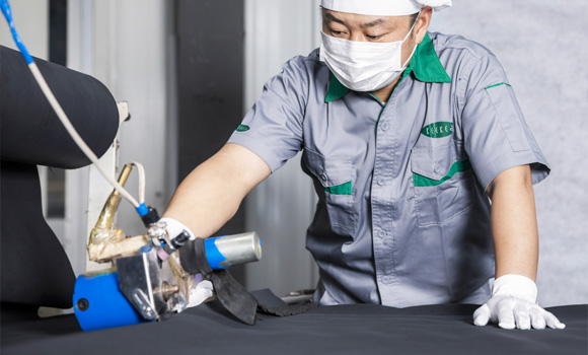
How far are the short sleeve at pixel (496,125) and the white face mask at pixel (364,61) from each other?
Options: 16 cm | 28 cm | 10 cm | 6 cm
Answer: 28 cm
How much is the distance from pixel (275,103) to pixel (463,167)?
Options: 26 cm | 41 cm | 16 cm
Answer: 41 cm
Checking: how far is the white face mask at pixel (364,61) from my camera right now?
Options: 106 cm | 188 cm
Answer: 188 cm
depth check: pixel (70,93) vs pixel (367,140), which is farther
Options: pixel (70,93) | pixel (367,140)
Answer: pixel (367,140)
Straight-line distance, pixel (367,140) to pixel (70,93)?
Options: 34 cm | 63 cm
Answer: 63 cm
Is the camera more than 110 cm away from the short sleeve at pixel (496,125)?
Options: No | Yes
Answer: Yes
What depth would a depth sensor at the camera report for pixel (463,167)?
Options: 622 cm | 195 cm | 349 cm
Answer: 195 cm
